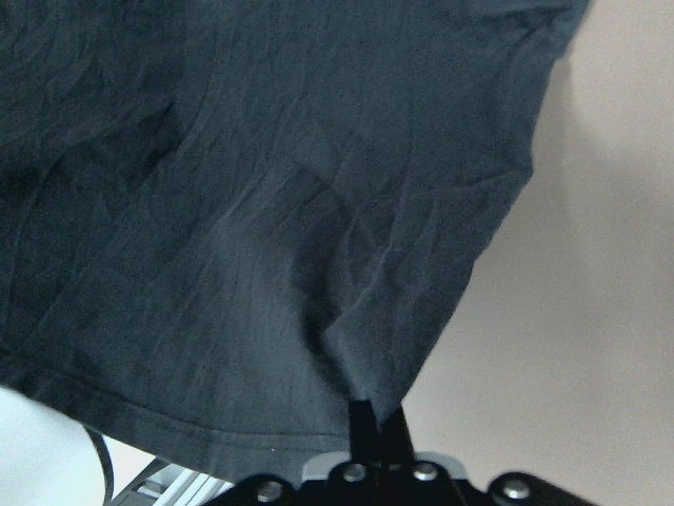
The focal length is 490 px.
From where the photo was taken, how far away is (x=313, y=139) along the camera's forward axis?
0.30 meters

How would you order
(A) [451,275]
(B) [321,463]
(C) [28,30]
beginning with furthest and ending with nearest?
1. (C) [28,30]
2. (A) [451,275]
3. (B) [321,463]

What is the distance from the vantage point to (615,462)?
1.056 feet

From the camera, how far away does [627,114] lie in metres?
0.28

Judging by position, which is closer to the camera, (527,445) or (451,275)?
(451,275)

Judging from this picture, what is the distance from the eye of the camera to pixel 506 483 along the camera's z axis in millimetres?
102

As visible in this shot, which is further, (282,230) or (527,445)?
(527,445)

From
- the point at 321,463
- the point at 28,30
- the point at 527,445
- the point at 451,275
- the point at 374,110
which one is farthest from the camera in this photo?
the point at 28,30

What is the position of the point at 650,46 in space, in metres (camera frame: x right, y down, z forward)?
(0.175, -0.114, 0.271)

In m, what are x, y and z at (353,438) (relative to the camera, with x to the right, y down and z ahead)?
(0.004, 0.051, 0.134)

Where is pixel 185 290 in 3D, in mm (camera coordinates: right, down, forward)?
(-99, 25, 316)

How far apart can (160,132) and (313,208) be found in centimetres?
12.8

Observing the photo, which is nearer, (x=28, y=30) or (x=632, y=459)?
(x=632, y=459)

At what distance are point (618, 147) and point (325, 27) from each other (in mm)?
191

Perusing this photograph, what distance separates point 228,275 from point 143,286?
0.06 meters

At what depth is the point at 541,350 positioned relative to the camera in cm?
32.7

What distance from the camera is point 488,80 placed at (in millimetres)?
286

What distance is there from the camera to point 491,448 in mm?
355

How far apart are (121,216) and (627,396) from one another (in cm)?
35.6

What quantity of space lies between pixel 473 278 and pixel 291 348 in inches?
5.35

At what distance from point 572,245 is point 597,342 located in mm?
65

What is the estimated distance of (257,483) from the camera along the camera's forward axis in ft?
0.35

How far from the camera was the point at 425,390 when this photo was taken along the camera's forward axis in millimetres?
368
